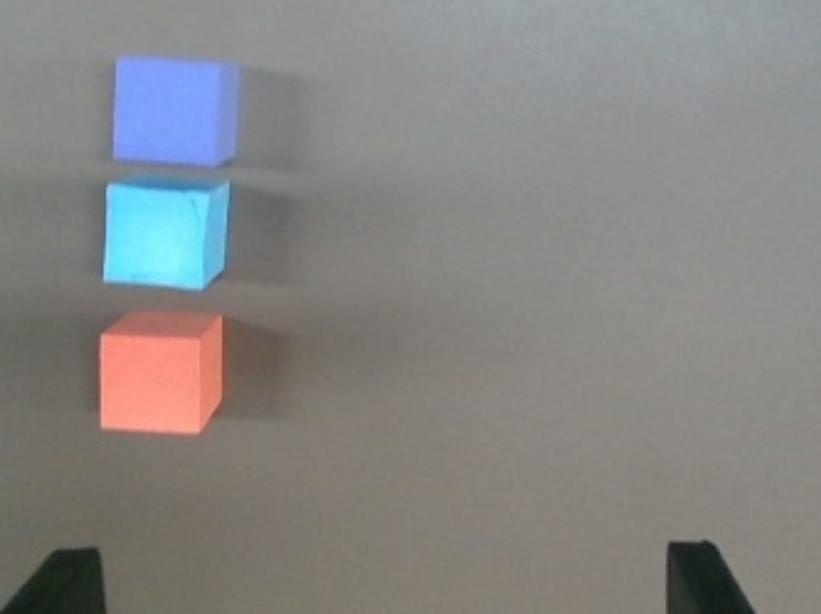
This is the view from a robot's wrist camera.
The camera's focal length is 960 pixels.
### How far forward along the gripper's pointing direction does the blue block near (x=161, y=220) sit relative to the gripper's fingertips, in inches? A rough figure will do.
16 inches ahead.

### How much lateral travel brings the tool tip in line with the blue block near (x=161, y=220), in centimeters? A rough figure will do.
Should be 16 centimeters left.

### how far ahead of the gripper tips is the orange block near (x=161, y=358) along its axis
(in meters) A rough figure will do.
About 0.41 meters along the axis.

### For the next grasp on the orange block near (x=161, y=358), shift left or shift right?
From what I can see, left.

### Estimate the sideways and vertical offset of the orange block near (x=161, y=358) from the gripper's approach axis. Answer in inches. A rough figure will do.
Shift 6 inches left and 3 inches down.

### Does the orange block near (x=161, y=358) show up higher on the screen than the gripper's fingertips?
Yes.

